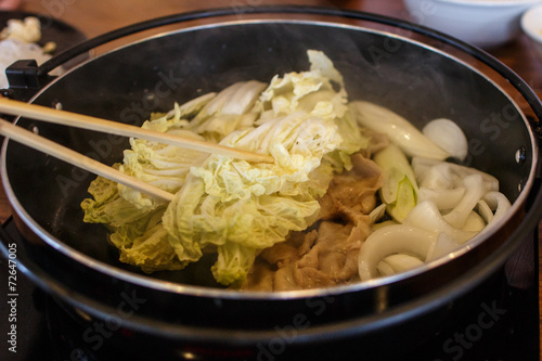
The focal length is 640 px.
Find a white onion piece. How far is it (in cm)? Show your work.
Pixel: (397, 130)
Opposite edges: (350, 103), (444, 158)
Apparent size = sqrt((444 - 350)**2 + (158 - 103)**2) = 109 px
Physical size ~ 5.8 cm
Depth = focal length * physical size / apparent size = 640 * 5.8 / 109 = 34.1 cm
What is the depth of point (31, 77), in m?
0.308
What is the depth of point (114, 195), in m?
0.297
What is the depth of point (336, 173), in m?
0.323
